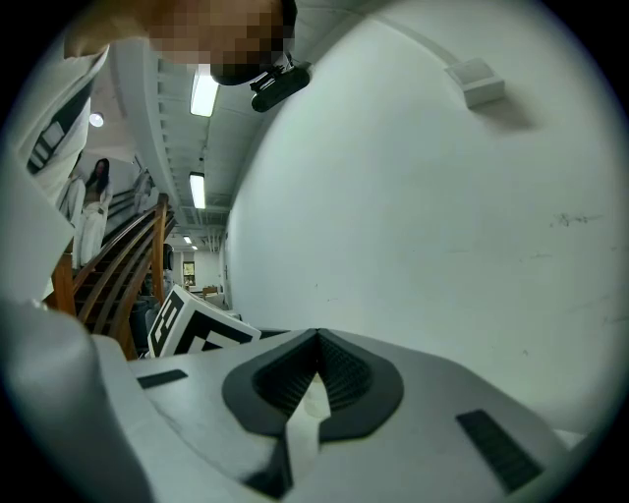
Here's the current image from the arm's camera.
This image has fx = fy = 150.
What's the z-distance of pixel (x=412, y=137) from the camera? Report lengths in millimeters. 222 mm
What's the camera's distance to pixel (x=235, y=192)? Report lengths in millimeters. 1972 mm
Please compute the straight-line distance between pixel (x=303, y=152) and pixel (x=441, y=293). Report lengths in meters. 0.608 m
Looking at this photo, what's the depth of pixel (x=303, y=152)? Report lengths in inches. 20.4 in
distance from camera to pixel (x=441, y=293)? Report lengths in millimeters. 191 mm
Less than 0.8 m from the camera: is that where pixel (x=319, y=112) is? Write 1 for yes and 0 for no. 1
